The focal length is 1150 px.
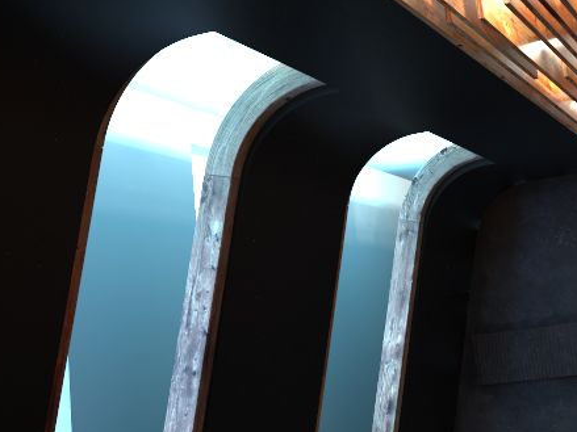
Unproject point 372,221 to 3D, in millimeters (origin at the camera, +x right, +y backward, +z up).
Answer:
(863, -11907, -44)

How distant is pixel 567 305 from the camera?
1053cm

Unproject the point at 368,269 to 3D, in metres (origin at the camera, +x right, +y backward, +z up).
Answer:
(0.80, -11.59, -0.52)

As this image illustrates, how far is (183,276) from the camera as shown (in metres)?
8.22

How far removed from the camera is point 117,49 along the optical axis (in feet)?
16.1

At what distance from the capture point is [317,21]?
4.99 m

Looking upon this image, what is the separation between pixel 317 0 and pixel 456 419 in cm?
691

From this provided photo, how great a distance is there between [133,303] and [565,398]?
15.2ft

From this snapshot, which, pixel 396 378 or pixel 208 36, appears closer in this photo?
pixel 208 36

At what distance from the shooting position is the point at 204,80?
310 inches

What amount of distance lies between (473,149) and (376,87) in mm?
2423

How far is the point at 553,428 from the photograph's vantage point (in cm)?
1050

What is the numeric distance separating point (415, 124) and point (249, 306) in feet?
5.42

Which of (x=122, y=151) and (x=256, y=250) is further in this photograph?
(x=122, y=151)

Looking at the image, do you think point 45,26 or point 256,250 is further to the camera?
point 256,250

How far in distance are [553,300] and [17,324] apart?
22.0 ft

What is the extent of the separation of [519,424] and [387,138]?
4041 mm

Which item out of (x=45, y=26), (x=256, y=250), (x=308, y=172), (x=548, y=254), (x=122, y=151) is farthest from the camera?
(x=548, y=254)

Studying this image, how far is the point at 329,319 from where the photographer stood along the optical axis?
7884 millimetres

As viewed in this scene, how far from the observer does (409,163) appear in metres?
12.1

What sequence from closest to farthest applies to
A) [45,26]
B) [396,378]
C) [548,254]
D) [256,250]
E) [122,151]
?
1. [45,26]
2. [256,250]
3. [122,151]
4. [396,378]
5. [548,254]

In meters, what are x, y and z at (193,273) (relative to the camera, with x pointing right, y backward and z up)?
(-0.52, -6.49, -0.31)

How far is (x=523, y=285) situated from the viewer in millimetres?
10705
